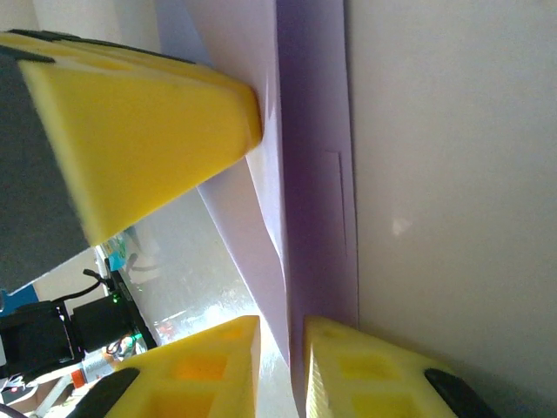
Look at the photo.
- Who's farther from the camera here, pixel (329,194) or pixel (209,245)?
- pixel (209,245)
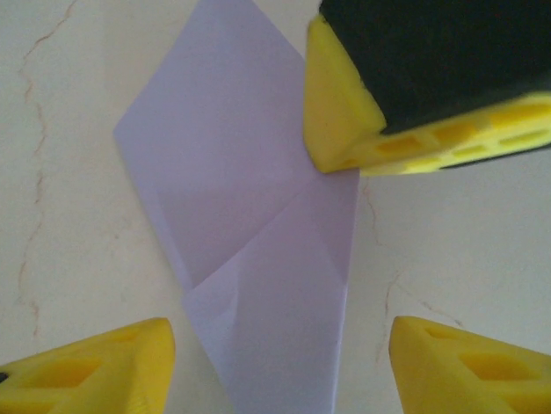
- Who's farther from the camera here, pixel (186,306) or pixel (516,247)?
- pixel (516,247)
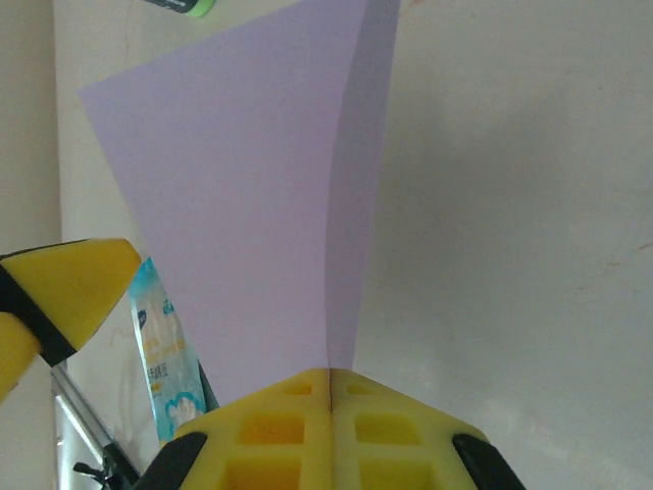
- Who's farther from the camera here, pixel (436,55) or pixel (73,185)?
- pixel (73,185)
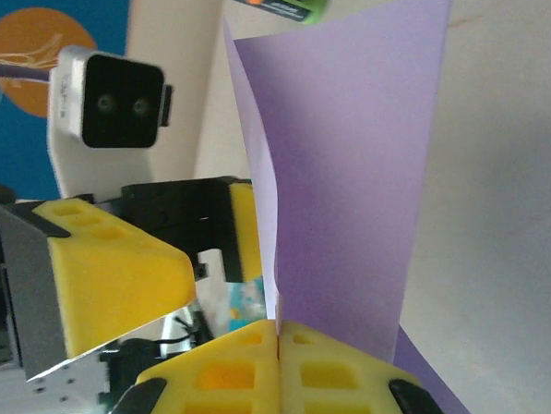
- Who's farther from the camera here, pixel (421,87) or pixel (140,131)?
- pixel (140,131)
